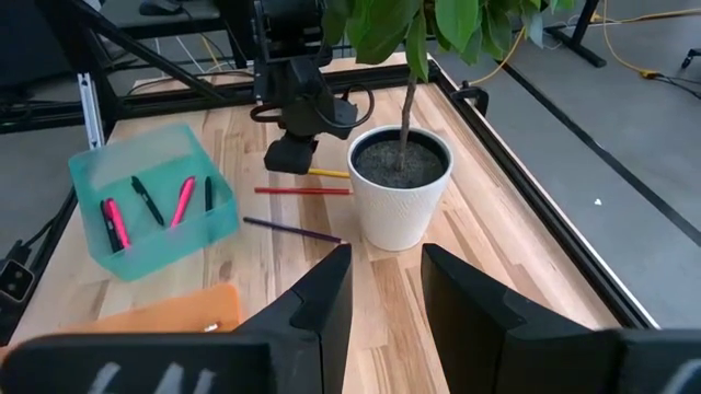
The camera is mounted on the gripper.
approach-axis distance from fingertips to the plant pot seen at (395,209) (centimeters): 30
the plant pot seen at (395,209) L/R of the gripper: right
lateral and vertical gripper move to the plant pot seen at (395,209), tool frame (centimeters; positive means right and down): (4, 11)
